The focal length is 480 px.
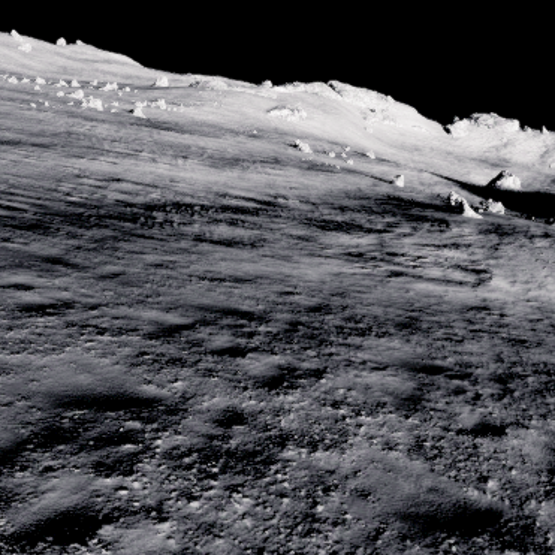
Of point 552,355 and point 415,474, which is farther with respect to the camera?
point 552,355

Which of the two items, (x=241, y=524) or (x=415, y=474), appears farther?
(x=415, y=474)

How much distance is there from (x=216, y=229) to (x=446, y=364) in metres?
10.5

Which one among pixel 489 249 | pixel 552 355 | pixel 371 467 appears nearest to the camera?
pixel 371 467

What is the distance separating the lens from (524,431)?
7.60m

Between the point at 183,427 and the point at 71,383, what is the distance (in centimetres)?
158

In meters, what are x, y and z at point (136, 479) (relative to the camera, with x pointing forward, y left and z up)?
(4.95, 1.33, -1.87)

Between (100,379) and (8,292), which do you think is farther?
(8,292)

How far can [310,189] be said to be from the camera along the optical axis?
118ft

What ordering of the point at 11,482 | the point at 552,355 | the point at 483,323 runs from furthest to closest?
the point at 483,323
the point at 552,355
the point at 11,482

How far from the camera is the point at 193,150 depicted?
41.3 metres

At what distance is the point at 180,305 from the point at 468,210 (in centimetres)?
2803

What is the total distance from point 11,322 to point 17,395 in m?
2.13

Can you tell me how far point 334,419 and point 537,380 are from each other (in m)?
5.44

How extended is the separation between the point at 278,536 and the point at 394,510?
1.35m

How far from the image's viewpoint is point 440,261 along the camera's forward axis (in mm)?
20586

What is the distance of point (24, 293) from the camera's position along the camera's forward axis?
868cm

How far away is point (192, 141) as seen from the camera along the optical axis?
4866 centimetres

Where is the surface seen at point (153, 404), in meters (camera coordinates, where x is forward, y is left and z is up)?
(6.24, 1.51, -1.51)

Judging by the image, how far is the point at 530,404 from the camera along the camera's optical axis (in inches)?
340

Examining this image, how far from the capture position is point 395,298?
1403 centimetres

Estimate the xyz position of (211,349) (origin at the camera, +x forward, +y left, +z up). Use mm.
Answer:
(8155, 1066, -1113)

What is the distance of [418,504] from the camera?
5.46 meters
